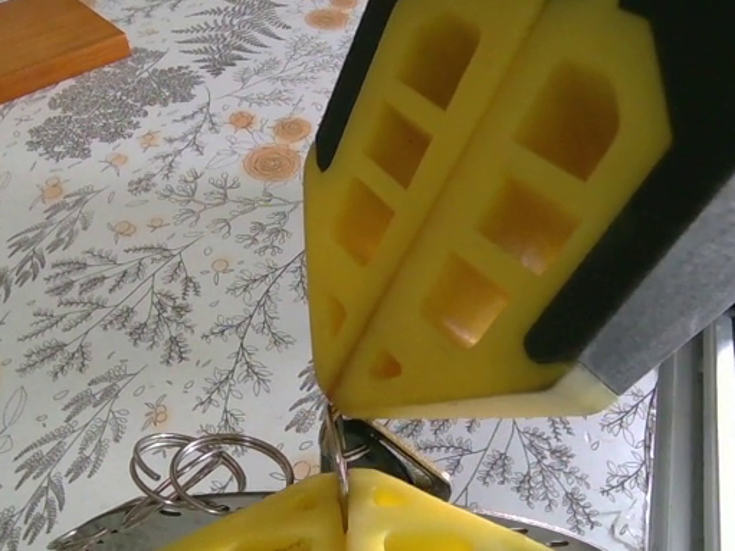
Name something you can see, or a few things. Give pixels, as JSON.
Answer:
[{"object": "keyring", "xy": [215, 448]}]

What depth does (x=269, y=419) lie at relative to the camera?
0.26 m

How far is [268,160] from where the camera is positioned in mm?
382

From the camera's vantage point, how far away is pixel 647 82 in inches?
2.10

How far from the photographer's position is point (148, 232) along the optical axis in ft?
1.08

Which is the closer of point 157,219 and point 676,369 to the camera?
point 676,369

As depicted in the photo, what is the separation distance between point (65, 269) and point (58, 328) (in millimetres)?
42

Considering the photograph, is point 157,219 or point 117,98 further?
point 117,98

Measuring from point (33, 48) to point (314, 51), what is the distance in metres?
0.22

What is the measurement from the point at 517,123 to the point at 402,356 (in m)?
0.03

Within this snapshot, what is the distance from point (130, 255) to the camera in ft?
1.04

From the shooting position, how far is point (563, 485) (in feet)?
0.81

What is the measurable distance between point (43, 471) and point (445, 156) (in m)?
0.24

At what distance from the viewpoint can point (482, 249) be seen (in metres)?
0.07

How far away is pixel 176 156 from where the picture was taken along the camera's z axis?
38.0cm

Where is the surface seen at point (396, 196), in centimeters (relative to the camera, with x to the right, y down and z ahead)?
(0.4, -1.0, 7.4)

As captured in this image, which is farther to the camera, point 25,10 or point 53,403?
point 25,10

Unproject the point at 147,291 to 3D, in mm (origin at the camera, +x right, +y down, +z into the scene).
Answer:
(-121, 9, 301)
